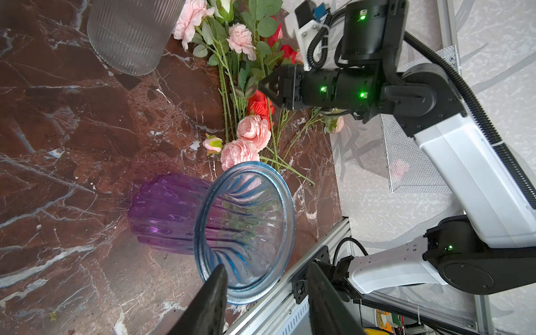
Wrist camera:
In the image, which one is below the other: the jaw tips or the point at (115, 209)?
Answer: In the image, the jaw tips are below the point at (115, 209).
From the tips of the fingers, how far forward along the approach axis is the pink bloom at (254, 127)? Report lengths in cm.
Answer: Roughly 29 cm.
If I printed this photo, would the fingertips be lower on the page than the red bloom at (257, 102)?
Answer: Yes.
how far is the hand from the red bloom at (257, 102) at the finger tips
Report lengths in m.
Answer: 0.35 m in a straight line.
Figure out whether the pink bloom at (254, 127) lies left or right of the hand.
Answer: Going by the photo, left.
